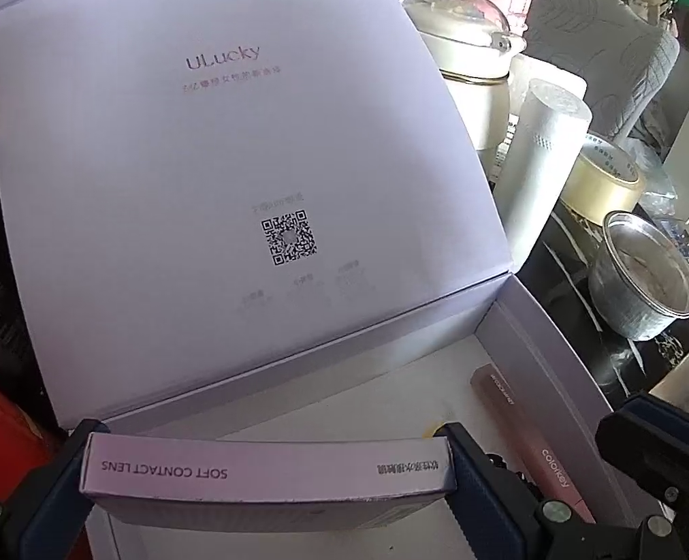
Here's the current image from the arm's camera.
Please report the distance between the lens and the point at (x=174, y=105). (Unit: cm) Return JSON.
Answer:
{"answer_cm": 15.6}
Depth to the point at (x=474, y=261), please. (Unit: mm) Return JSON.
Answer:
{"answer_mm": 197}
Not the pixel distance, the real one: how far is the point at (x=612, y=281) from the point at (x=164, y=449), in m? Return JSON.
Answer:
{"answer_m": 0.283}
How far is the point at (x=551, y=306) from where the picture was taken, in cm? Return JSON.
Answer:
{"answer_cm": 27.6}
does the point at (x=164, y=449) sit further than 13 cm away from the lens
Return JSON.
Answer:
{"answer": false}
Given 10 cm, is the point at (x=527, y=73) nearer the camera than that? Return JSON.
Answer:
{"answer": false}
